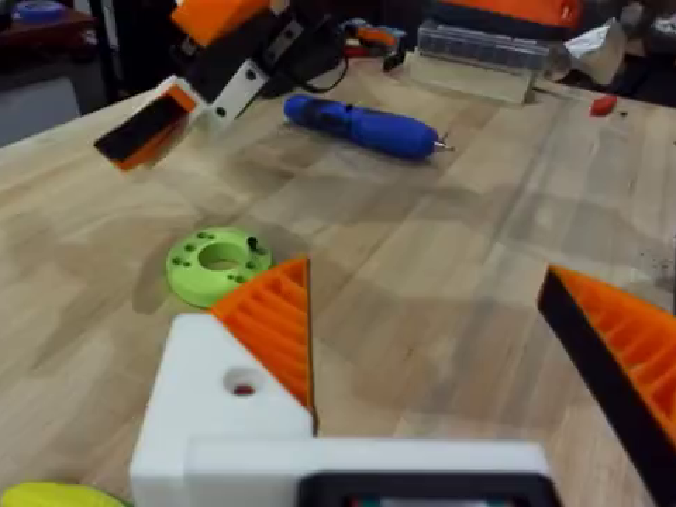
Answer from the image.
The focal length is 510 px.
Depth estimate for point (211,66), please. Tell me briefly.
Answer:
0.330 metres, roughly.
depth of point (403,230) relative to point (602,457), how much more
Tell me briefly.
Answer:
Around 0.183 metres, I think.
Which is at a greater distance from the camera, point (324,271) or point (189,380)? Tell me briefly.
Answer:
Point (324,271) is more distant.
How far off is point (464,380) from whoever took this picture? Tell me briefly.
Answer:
It's 0.371 metres away.
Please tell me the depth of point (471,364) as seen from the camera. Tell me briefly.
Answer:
That's 0.386 metres.
